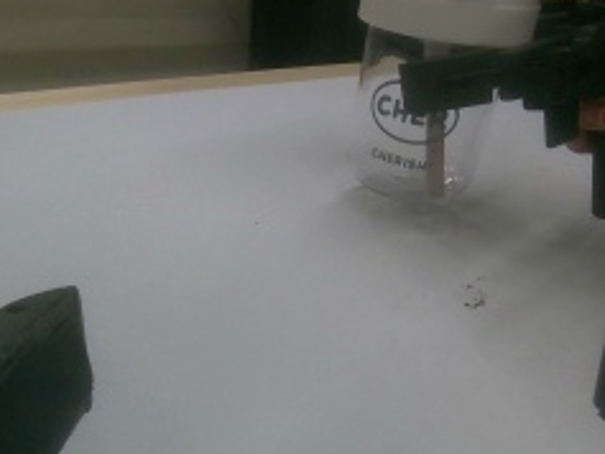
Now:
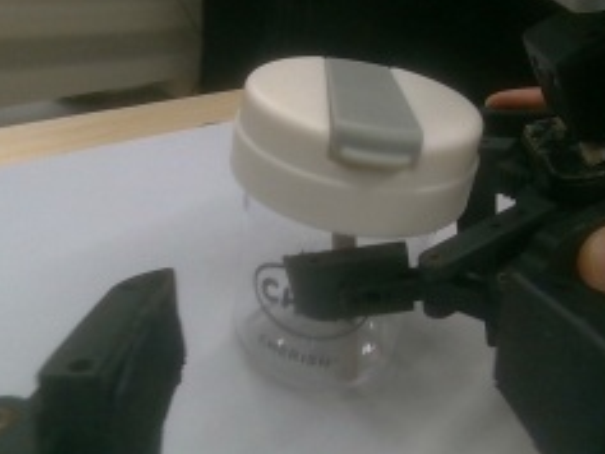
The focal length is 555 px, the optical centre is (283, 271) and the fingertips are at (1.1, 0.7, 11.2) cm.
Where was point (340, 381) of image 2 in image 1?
[430, 196]
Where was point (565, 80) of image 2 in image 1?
out of view
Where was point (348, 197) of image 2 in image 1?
[448, 11]
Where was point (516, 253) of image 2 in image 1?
[568, 41]
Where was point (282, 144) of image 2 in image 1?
out of view
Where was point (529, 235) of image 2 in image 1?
[577, 28]
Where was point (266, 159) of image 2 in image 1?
out of view
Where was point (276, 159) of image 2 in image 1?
out of view
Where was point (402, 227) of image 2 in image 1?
[487, 36]
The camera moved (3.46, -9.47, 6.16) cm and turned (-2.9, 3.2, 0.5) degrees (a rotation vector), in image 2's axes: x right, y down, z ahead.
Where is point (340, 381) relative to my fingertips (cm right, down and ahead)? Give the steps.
In image 1: (430, 196)
Lens distortion: small
Without the rotation = (430, 196) rotated by (2.9, -3.2, -0.5) degrees = (398, 167)
Shift in y = 167 - 381 = -214 px
Pixels from centre = 167 - 271 = -104 px
Depth = (focal length * move down - pixels from centre * move ahead) / shift = (555 * (-9.47) - (-104) * 6.16) / (-214) = (-5255.85 - (-640.64)) / (-214) = -4615.21 / (-214) = 21.6 cm
Right of the camera = (x - centre x) * depth / focal length = (340 - 283) * 21.6 / 555 = 2.2 cm
Down from the camera = (y - centre y) * depth / focal length = (381 - 271) * 21.6 / 555 = 4.3 cm
Offset = (right, down, depth) - fingertips = (2.2, 4.3, 21.6) - (1.1, 0.7, 11.2) = (1.1, 3.6, 10.4) cm
Is that point where the fingertips would close? no
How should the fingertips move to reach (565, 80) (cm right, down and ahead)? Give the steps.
In image 1: out of view, so can't triangulate
Estimated depth: about 15.3 cm
Right of the camera = (x - centre x) * depth / focal length = (565 - 283) * 15.3 / 555 = 7.8 cm
Down from the camera = (y - centre y) * depth / focal length = (80 - 271) * 15.3 / 555 = -5.3 cm
Offset = (right, down, depth) - fingertips = (7.8, -5.3, 15.3) - (1.1, 0.7, 11.2) = (6.7, -6.0, 4.1) cm
Is that point where the fingertips would close? no
